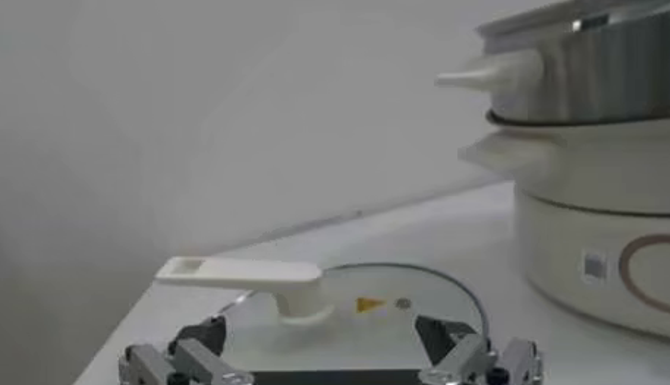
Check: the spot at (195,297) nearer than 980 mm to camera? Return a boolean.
true
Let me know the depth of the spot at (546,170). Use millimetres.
It's roughly 330 mm from the lens.
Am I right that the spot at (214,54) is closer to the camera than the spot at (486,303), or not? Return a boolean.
false
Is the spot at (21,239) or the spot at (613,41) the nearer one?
The spot at (613,41) is closer.
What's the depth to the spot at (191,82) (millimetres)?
It's 706 mm away.
